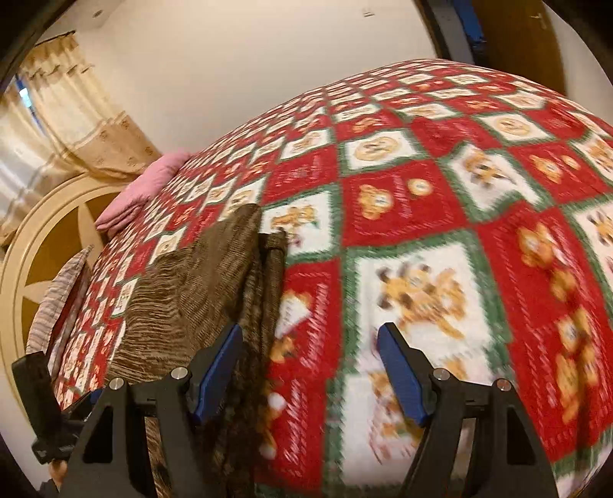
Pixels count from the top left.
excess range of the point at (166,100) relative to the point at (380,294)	1126 millimeters
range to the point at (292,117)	537 millimeters
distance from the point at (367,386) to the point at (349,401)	11 millimeters
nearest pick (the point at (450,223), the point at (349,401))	the point at (349,401)
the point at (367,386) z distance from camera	97 millimeters
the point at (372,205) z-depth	176 millimeters
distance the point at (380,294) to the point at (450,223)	69 millimeters
